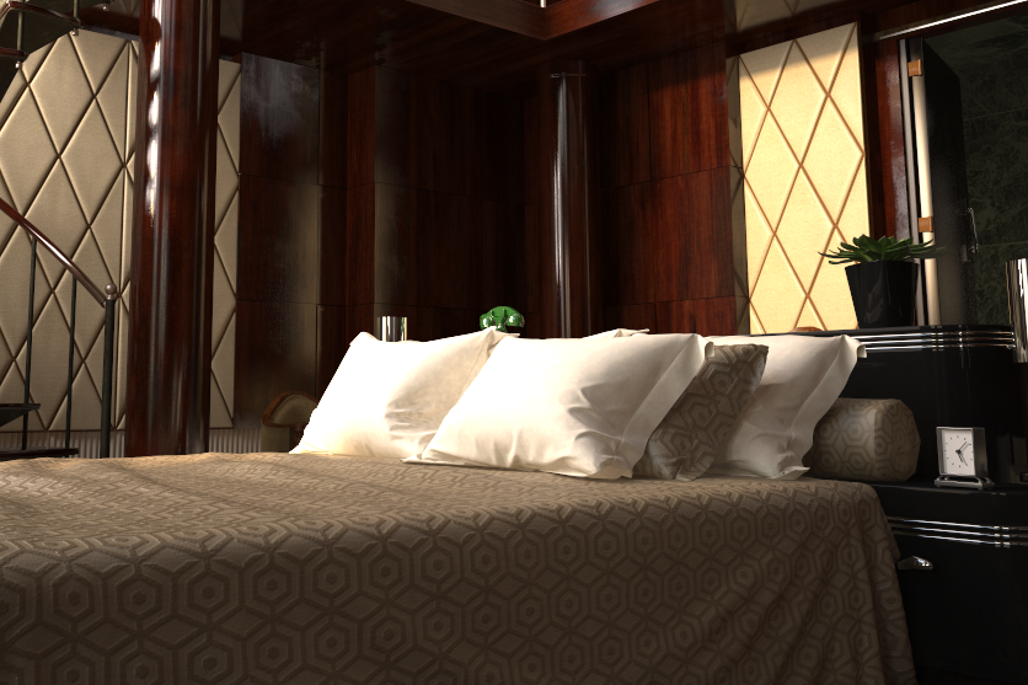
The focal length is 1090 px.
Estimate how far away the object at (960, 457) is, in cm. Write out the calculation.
Endpoints: (964, 427), (964, 488)
True span ≈ 10.6 cm
Span in the image = 488 - 427 = 61 px
Distance = focal length × true span / span in the image = 1090 × 10.6 / 61 = 189.4 cm
